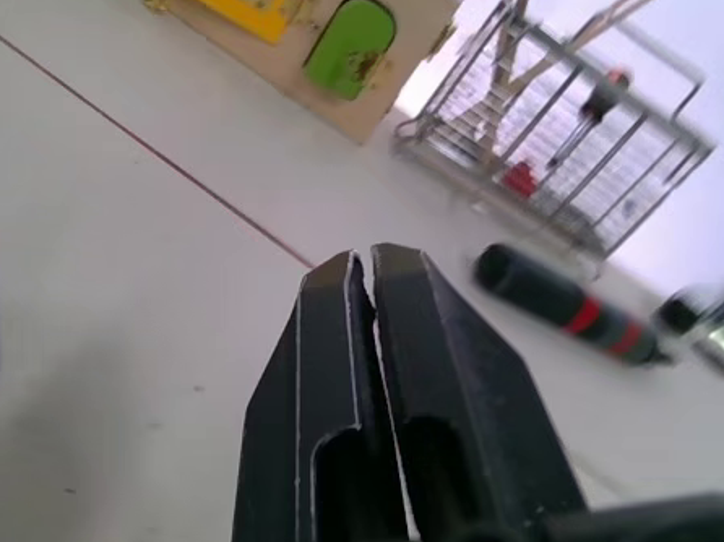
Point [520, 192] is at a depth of 21.6 inches.
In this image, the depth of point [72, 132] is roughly 9.5 inches.
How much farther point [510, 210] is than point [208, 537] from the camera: 15.3 inches.
